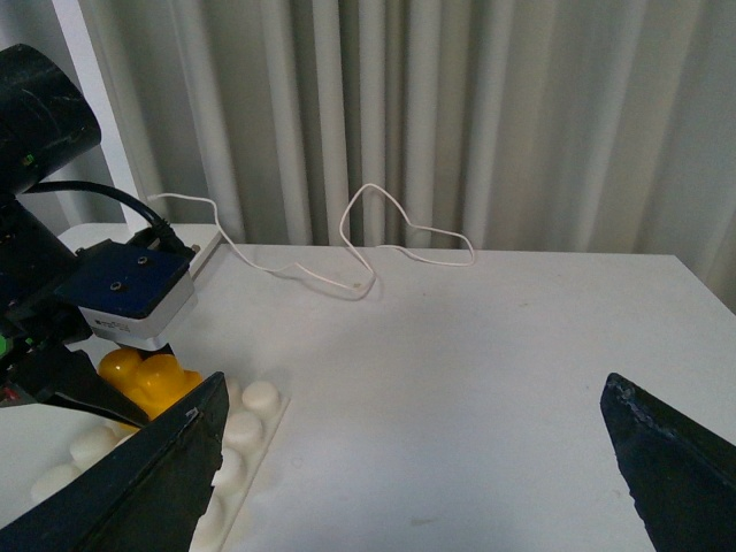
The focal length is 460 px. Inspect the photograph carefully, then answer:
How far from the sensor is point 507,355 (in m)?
0.411

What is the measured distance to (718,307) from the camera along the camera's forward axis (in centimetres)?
47.1

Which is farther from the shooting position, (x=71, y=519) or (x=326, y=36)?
(x=326, y=36)

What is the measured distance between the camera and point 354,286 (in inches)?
20.25

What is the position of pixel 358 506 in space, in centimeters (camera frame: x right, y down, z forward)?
(-0.7, 14.4, 29.1)

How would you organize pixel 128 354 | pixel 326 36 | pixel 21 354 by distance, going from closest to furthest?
pixel 21 354, pixel 128 354, pixel 326 36

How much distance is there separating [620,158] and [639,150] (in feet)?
0.078

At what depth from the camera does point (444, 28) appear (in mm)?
492

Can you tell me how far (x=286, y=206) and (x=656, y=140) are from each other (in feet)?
1.516

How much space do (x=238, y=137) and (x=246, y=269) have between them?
0.586 feet

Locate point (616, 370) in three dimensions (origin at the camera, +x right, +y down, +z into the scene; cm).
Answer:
(21.5, 7.7, 39.3)

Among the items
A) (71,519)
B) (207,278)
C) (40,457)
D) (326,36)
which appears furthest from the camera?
(207,278)

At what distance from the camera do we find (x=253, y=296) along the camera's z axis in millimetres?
504

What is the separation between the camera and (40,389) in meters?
0.219

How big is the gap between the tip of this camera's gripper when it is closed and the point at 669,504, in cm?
5.2

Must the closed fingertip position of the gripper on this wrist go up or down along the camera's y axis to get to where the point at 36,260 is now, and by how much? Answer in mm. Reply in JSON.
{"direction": "up", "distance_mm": 33}

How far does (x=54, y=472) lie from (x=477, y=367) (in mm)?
316

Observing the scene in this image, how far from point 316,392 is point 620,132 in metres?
0.450

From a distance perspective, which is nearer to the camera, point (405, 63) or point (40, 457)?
point (40, 457)

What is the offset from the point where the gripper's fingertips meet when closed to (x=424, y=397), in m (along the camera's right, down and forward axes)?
(0.038, 0.071, 0.270)

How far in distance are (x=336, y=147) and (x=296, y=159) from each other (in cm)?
5.6

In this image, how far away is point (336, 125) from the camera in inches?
21.25

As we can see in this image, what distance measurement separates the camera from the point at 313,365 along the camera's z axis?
40.6 cm

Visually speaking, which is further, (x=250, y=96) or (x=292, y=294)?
(x=250, y=96)

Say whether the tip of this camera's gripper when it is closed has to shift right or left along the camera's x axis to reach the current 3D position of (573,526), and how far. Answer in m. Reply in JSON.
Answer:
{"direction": "right", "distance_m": 0.117}

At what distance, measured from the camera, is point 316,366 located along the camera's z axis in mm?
405

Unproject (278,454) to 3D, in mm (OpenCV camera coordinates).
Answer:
(-64, 123, 324)
